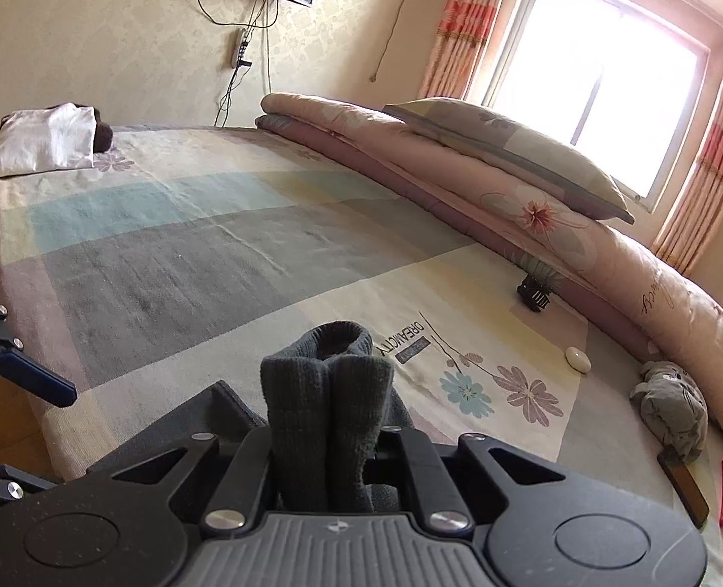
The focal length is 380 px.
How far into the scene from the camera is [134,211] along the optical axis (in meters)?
0.490

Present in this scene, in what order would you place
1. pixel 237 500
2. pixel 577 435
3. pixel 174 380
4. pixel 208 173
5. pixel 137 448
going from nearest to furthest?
pixel 237 500
pixel 137 448
pixel 174 380
pixel 577 435
pixel 208 173

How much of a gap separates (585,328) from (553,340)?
0.193 meters

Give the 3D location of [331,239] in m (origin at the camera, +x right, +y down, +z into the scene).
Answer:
(-0.049, -0.091, 0.626)

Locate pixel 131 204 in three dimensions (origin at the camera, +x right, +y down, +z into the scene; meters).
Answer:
(-0.357, -0.148, 0.504)

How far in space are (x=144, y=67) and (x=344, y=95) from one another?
141.4 centimetres

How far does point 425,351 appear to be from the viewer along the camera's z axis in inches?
17.82

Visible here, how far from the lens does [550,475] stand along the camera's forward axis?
66 mm

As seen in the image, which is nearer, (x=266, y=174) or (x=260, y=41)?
(x=266, y=174)

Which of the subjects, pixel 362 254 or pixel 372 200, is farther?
pixel 372 200

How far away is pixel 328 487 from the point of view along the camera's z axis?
84mm

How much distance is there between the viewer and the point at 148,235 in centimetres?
45.2

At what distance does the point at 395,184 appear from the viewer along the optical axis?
3.358ft

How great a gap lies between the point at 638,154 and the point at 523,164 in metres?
1.890

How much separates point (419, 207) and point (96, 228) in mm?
781

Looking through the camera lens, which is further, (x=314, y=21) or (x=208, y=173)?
(x=314, y=21)

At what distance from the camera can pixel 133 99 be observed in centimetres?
126.8

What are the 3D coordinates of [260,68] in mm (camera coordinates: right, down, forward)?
(-510, -1203, 1694)

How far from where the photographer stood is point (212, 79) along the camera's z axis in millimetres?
1530

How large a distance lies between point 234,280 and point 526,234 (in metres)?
0.690

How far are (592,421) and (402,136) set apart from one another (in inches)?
33.78

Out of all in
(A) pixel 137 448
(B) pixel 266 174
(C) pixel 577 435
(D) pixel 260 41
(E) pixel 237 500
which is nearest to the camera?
(E) pixel 237 500

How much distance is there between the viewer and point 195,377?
0.966 ft
